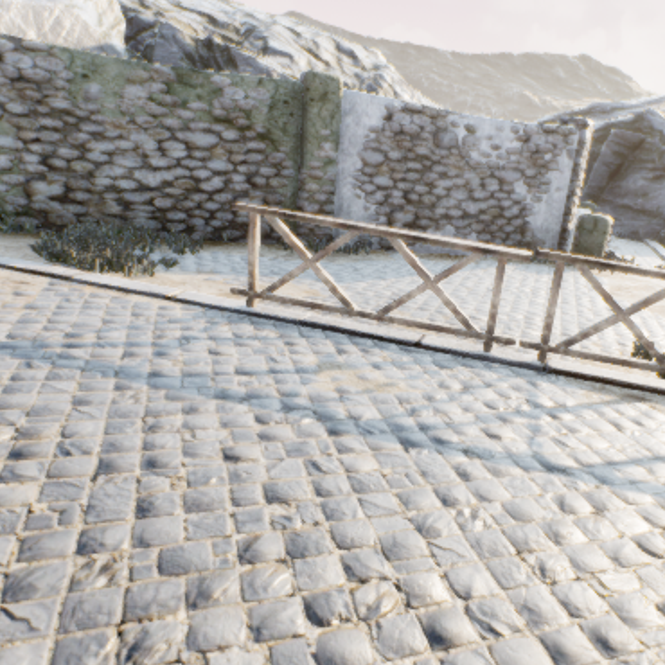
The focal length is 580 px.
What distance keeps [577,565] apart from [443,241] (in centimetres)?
383

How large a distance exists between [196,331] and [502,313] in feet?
13.9

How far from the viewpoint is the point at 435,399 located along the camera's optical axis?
5.06 m

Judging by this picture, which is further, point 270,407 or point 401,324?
point 401,324

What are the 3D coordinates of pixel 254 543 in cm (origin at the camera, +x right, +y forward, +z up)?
(-40, 314, -113)

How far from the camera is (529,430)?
180 inches

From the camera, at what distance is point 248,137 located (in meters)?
11.0

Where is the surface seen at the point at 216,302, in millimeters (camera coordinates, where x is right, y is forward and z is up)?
(-1342, 7286, 349)

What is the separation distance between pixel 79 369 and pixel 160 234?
21.1ft

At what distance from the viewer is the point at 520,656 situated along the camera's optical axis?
244 cm

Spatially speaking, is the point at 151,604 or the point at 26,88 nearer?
the point at 151,604

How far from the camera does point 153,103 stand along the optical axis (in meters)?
10.6

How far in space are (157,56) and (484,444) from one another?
12339 mm

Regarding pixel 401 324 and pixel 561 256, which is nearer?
pixel 561 256

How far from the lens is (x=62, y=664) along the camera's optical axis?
244 centimetres

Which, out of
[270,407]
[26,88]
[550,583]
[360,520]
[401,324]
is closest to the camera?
[550,583]

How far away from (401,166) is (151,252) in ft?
16.9

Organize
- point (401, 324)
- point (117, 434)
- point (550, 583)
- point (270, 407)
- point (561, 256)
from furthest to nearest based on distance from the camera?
1. point (401, 324)
2. point (561, 256)
3. point (270, 407)
4. point (117, 434)
5. point (550, 583)

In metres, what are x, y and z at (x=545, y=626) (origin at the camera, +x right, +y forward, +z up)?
(1.03, 2.60, -1.41)

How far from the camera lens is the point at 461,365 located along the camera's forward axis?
594 cm

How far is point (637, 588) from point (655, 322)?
6.63m

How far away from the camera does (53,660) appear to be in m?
2.45

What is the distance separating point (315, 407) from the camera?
4.79m
